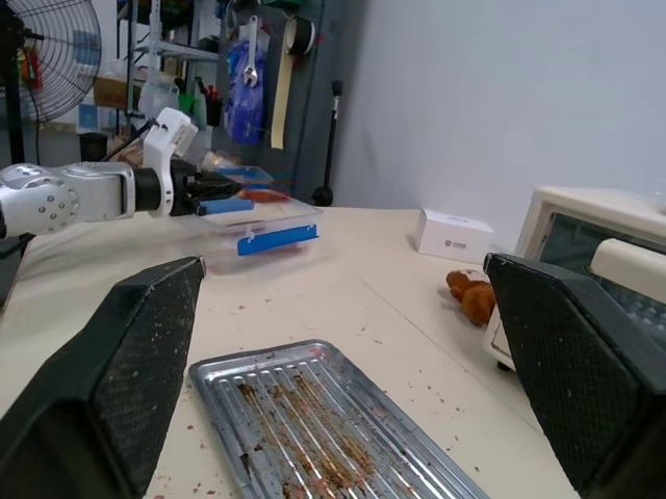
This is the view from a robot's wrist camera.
Prompt: How long would a straight line from the surface at (180, 339) to the surface at (212, 318) be?
A. 0.348 m B. 0.536 m C. 0.826 m
Response: A

Prompt: For my depth test, please say which of the surface at (603, 405) and the surface at (212, 318) is the farther object.
A. the surface at (212, 318) B. the surface at (603, 405)
Response: A

Prompt: At what distance from the camera does the surface at (180, 339) appear?
A. 0.011 m B. 0.085 m C. 0.043 m D. 0.021 m
Response: B

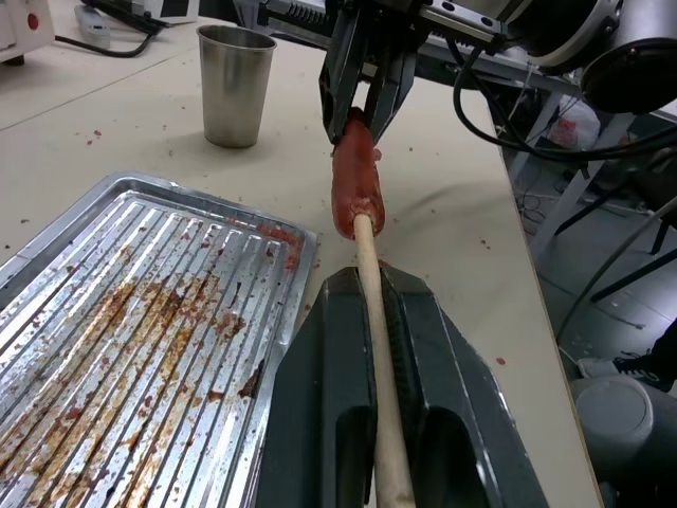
Prompt: How long would a straight line from the surface at (92, 31) to the surface at (495, 200) be?
A. 1.020 m B. 0.517 m
Response: B

Prompt: For my depth test, please say which of the surface at (248, 123) and the surface at (229, 238) is the farther object.
A. the surface at (229, 238) B. the surface at (248, 123)
Response: B

Prompt: At what distance from the camera does the surface at (493, 168) appear?
A. 0.319 m B. 0.467 m
Response: B

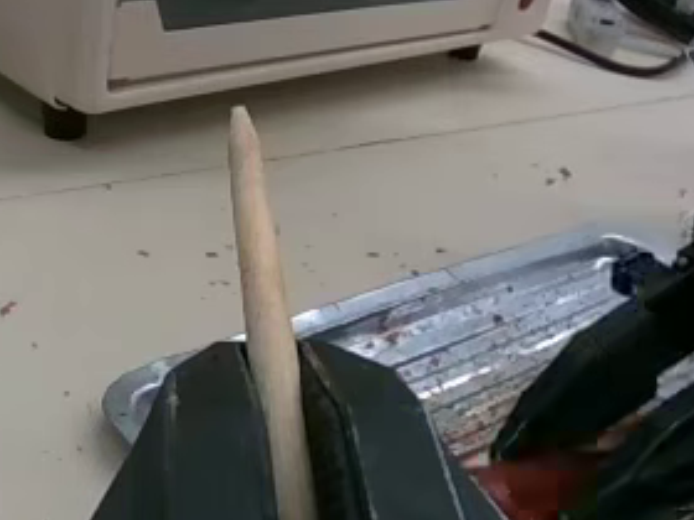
Prompt: How long would a straight line from the surface at (194, 486) to the surface at (60, 313) be?
A. 0.140 m B. 0.050 m C. 0.232 m D. 0.084 m
Response: C

Prompt: For my depth test, please say which of the surface at (506, 278) and the surface at (586, 196) is the farther object.
A. the surface at (586, 196) B. the surface at (506, 278)
Response: A

Prompt: At what distance from the camera does the surface at (33, 318) appear?
A. 0.191 m B. 0.284 m C. 0.129 m D. 0.087 m
Response: B

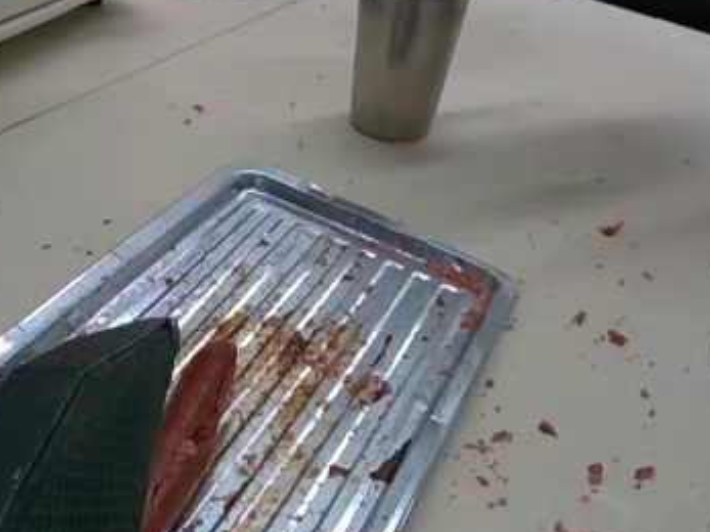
Prompt: How long would a straight line from the surface at (655, 156) to the surface at (39, 332) be?
A. 0.832 m B. 0.570 m C. 0.390 m D. 1.215 m
Response: C

Prompt: For my depth test, please say which of the surface at (612, 438) and the surface at (250, 74) is the farther object.
A. the surface at (612, 438) B. the surface at (250, 74)
Response: B

Prompt: At what distance from the camera does the surface at (602, 475) appear?
A. 0.129 m B. 0.060 m C. 0.277 m D. 0.028 m
Response: C

